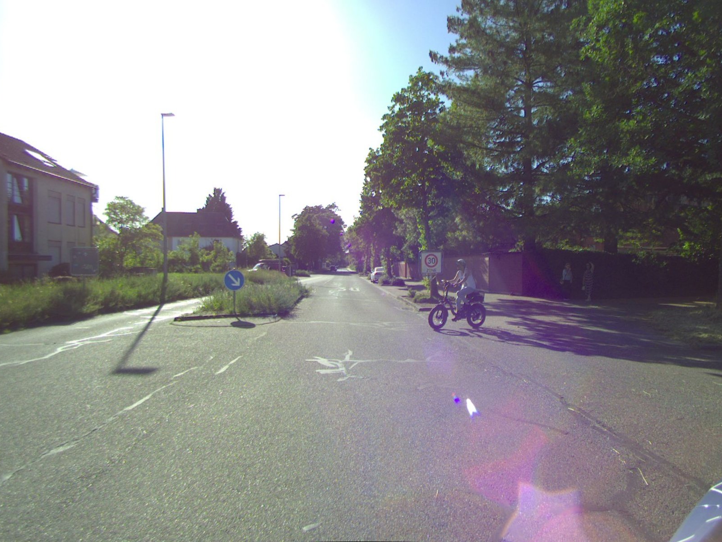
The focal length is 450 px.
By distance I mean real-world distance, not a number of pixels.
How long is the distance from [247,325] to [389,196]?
900 cm

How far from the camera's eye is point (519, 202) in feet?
54.3

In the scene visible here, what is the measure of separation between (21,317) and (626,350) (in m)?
13.9

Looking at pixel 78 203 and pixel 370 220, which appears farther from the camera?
pixel 370 220

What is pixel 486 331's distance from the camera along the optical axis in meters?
10.5

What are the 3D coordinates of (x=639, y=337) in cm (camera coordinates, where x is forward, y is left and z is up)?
(985, -617, -141)

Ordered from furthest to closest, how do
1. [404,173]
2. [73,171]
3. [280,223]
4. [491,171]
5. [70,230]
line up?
[280,223] → [73,171] → [70,230] → [404,173] → [491,171]

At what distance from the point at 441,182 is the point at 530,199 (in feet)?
11.4

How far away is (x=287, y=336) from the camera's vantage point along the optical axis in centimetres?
931

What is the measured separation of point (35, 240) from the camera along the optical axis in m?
24.9

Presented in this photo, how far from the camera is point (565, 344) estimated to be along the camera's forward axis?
878 cm

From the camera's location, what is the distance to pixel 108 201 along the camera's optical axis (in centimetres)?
2926

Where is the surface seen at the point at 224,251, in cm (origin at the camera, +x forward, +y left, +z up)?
(6284, 1897, 261)

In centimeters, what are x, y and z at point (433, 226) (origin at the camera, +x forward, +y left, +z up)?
(2146, -350, 203)

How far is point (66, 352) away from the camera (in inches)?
309

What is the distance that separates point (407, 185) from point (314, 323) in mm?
8636

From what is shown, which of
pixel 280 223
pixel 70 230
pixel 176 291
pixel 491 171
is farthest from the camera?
pixel 280 223

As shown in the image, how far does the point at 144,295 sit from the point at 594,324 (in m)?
15.6

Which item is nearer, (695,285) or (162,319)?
(162,319)

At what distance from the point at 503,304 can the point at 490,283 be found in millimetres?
6315

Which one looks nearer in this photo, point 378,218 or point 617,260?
point 617,260

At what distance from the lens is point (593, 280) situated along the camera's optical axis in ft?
60.6

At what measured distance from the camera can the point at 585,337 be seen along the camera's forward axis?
10004 mm
